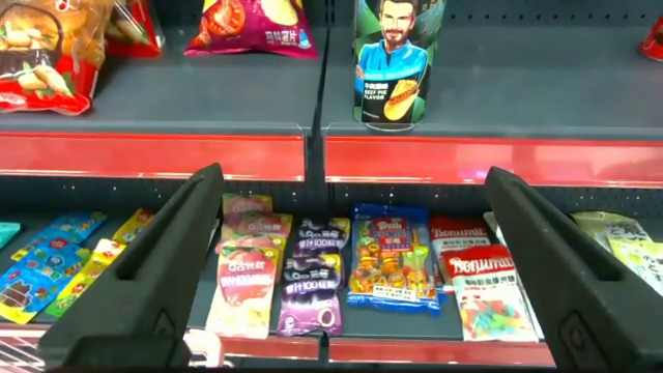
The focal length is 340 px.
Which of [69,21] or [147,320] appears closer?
[147,320]

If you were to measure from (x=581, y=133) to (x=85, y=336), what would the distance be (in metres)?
0.34

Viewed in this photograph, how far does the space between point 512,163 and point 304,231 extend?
0.48 m

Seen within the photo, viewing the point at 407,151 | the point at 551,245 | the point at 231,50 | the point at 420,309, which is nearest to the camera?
the point at 551,245

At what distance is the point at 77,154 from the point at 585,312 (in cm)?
37.7

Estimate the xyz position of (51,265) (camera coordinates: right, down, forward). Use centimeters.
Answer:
(-56.9, 14.0, 66.6)

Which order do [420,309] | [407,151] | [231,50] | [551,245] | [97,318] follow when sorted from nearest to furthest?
[97,318] → [551,245] → [407,151] → [231,50] → [420,309]

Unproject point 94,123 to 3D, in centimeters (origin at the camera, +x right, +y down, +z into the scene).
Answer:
(-21.9, -6.6, 30.2)

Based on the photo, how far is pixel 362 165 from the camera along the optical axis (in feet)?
0.94

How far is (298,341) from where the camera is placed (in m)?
0.56

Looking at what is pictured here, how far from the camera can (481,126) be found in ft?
0.93

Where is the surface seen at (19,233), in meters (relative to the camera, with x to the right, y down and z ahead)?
(-0.687, 0.081, 0.722)

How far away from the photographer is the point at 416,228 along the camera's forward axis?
0.68m

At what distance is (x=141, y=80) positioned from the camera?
37.0cm

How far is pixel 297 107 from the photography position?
0.32 m

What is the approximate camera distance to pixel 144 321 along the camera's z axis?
0.229 feet

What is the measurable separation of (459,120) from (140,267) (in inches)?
10.82

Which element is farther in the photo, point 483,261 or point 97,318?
point 483,261

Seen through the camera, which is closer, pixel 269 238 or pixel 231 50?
pixel 231 50

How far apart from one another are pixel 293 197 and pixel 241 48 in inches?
14.56

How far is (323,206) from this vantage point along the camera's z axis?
0.73m

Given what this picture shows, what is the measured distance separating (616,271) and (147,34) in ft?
1.67

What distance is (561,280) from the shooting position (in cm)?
8.6
